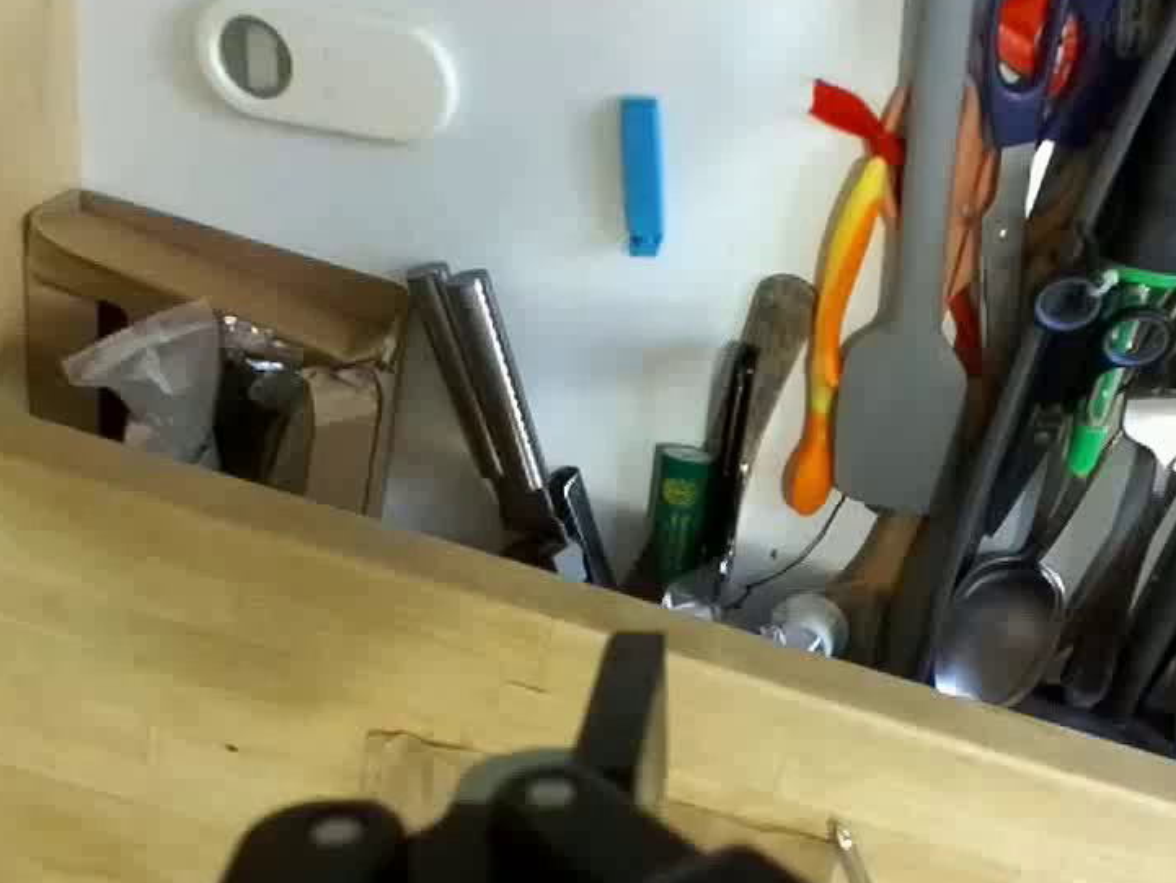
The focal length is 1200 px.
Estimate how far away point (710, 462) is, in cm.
54.6
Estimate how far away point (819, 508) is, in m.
0.56
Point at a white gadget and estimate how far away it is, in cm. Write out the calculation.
Position in the image: (330, 72)
Edges: (195, 46), (458, 95)
Span in the image = sqrt((458 - 195)^2 + (95 - 46)^2) = 268 px
True span ≈ 10.7 cm
Distance = focal length * true span / span in the image = 1200 * 10.7 / 268 = 47.9 cm
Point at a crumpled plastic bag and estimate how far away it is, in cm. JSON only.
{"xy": [152, 381], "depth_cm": 47.9}
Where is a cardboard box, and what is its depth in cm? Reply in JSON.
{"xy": [207, 260], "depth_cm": 52.1}
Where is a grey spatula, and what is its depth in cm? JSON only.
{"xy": [902, 423], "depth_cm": 51.8}
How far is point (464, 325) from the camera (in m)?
0.51
